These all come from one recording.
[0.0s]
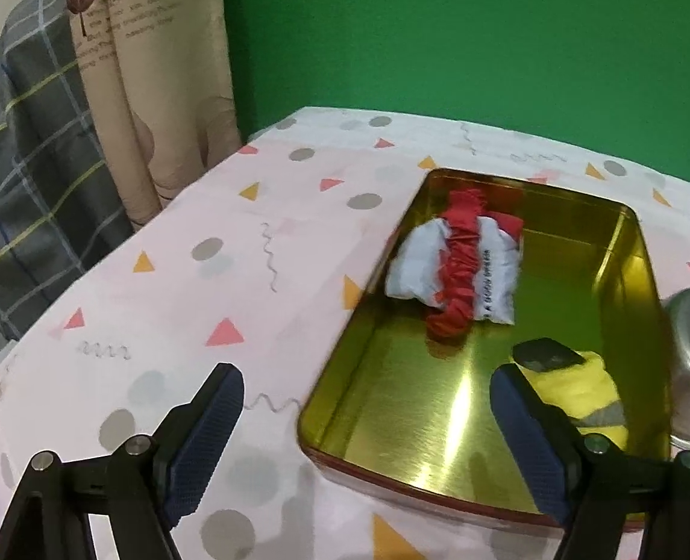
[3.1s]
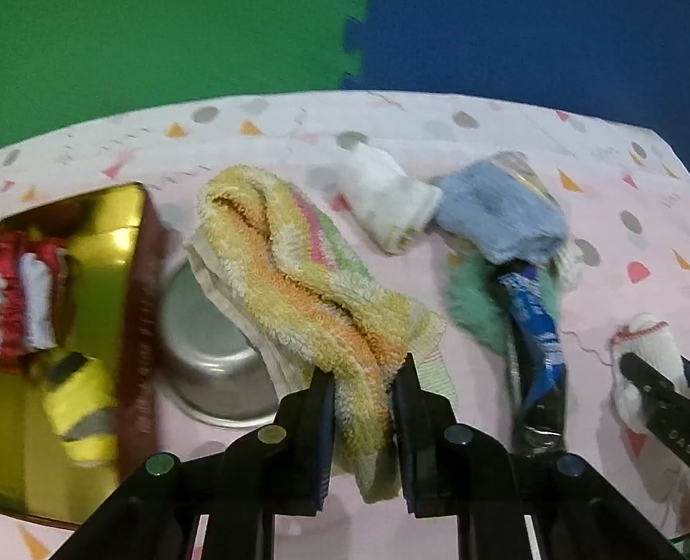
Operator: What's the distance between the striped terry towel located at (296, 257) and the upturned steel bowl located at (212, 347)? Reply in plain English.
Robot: Straight-line distance, the striped terry towel located at (296, 257) to the upturned steel bowl located at (212, 347): 0.100 meters.
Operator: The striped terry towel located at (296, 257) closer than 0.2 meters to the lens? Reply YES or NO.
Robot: YES
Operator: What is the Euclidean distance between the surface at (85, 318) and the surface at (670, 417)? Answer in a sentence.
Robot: The direct distance between the surface at (85, 318) and the surface at (670, 417) works out to 0.404 meters.
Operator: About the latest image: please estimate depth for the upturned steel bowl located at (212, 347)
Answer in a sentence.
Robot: Measured from the camera, the upturned steel bowl located at (212, 347) is 0.189 meters away.
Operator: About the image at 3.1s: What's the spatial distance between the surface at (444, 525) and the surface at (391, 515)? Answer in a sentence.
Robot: The surface at (444, 525) and the surface at (391, 515) are 0.032 meters apart.
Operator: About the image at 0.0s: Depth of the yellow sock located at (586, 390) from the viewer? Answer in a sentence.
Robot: The camera is separated from the yellow sock located at (586, 390) by 0.153 meters.
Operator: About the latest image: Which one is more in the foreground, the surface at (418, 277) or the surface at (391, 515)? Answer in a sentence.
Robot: Of the surface at (418, 277) and the surface at (391, 515), the shallower in depth is the surface at (391, 515).
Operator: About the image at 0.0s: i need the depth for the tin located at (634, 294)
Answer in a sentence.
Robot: The tin located at (634, 294) appears at a camera distance of 0.199 meters.
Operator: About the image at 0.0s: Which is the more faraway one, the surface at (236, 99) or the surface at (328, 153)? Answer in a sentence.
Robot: Comparing how far the surface at (236, 99) and the surface at (328, 153) are from the camera, the farther is the surface at (236, 99).
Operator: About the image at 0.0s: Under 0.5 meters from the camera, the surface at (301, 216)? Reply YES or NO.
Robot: YES
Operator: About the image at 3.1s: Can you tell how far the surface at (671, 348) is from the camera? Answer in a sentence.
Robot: Seen from the camera, the surface at (671, 348) lies at a depth of 0.198 meters.
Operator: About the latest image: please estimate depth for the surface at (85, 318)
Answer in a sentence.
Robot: Measured from the camera, the surface at (85, 318) is 0.232 meters away.
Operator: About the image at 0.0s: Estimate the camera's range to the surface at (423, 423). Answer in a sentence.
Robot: The distance between the lens and the surface at (423, 423) is 0.194 meters.
